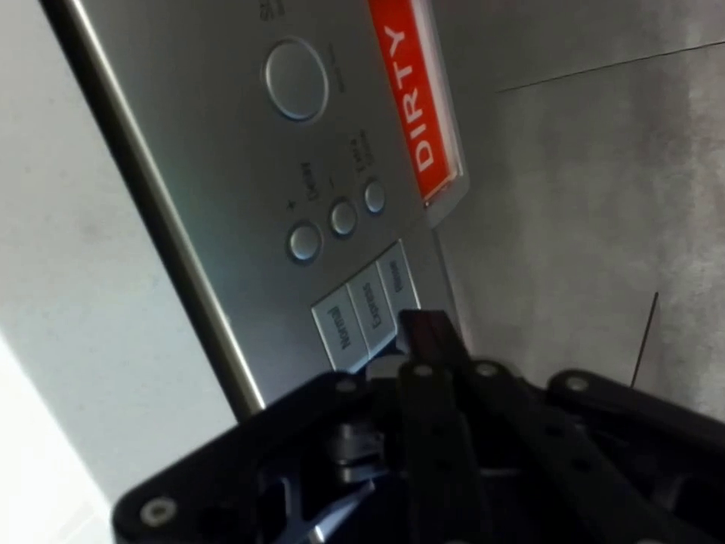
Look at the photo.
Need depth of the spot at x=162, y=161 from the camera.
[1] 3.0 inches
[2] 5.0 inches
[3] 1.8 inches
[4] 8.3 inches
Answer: [2] 5.0 inches
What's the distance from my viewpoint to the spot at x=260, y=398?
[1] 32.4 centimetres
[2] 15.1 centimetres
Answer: [2] 15.1 centimetres
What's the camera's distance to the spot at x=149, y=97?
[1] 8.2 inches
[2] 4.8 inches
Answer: [2] 4.8 inches
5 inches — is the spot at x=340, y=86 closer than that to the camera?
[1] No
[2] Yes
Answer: [1] No
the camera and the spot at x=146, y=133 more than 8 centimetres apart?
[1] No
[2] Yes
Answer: [2] Yes
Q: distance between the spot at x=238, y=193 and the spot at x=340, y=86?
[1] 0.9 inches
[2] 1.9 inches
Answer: [2] 1.9 inches
